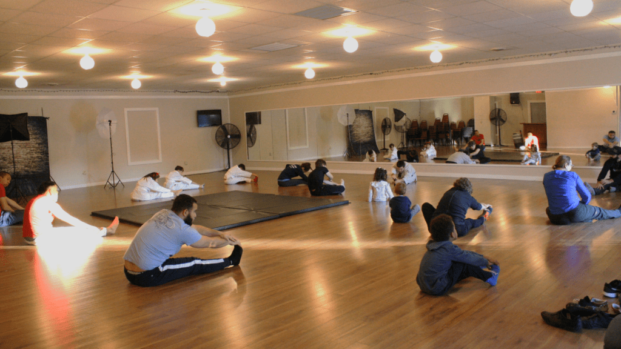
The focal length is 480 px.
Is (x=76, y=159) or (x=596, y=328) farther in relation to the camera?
(x=76, y=159)

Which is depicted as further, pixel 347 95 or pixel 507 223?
pixel 347 95

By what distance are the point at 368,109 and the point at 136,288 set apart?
990cm

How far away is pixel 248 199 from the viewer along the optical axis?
900 centimetres

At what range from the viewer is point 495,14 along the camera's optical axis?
6145 mm

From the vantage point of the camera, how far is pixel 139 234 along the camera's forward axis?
4168mm

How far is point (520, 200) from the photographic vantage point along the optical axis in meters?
7.91

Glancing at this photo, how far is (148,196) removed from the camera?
9820mm

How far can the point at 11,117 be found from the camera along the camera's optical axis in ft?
36.2

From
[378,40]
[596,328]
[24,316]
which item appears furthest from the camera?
[378,40]

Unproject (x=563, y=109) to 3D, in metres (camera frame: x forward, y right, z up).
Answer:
(10.47, 5.45, 1.39)

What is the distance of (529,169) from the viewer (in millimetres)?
10578

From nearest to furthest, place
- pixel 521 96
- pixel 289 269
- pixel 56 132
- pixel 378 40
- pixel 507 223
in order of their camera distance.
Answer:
pixel 289 269 < pixel 507 223 < pixel 378 40 < pixel 521 96 < pixel 56 132

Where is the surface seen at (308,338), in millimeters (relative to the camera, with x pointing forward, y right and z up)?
(3092, -10, -1046)

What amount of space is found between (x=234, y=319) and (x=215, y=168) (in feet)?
45.0

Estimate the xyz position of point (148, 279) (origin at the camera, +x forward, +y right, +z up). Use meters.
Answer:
(4.23, -1.42, -0.92)

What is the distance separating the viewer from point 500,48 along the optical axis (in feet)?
29.8

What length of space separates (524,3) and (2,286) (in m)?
6.27

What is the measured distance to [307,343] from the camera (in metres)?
3.02

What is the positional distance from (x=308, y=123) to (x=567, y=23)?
28.8 feet

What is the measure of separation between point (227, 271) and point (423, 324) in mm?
2121

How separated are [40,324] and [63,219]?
251cm
